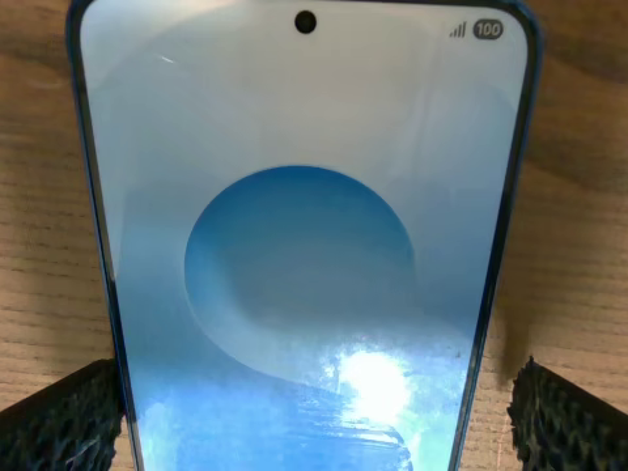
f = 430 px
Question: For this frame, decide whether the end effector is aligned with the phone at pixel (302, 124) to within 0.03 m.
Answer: no

